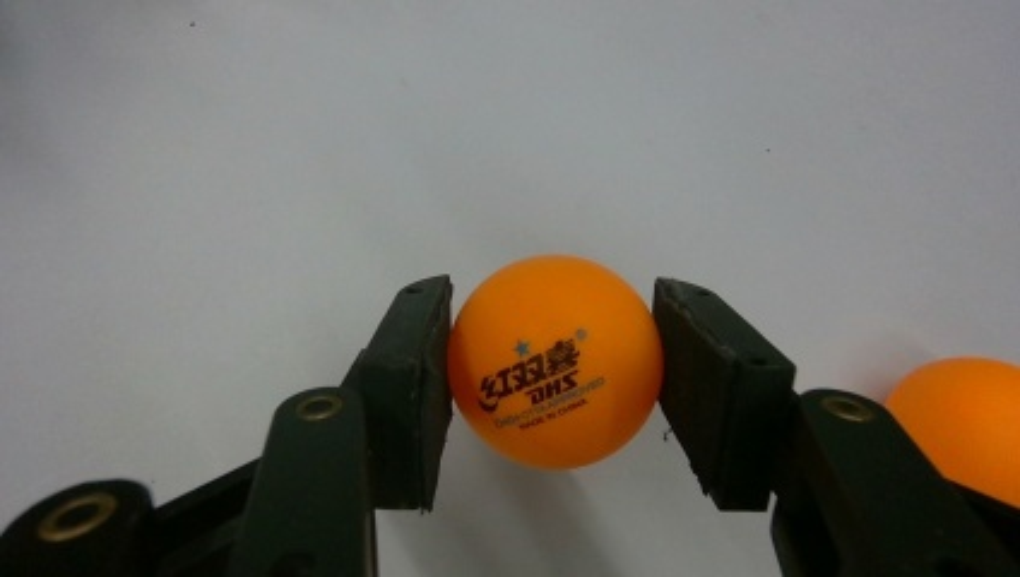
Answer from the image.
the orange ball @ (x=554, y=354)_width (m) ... 0.031
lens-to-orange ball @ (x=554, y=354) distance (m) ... 0.071
